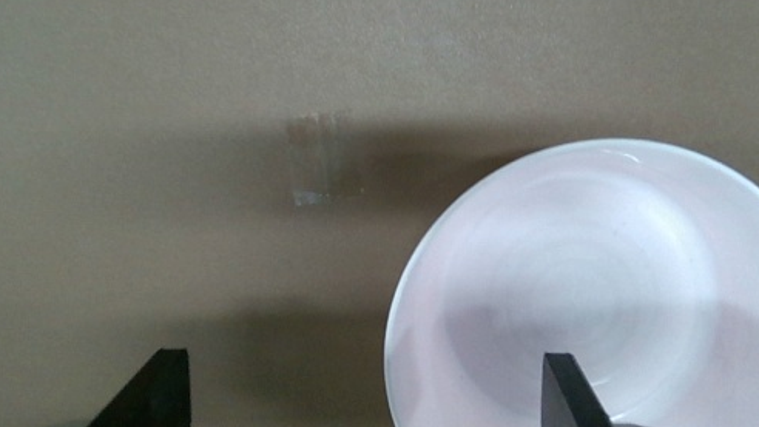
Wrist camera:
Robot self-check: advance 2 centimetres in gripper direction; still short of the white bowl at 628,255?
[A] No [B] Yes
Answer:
[B] Yes
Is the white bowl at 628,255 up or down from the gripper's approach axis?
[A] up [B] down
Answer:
[A] up
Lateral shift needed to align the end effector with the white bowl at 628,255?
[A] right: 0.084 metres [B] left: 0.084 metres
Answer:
[A] right: 0.084 metres
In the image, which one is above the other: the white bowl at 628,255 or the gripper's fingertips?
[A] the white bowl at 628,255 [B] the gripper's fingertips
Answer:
[A] the white bowl at 628,255
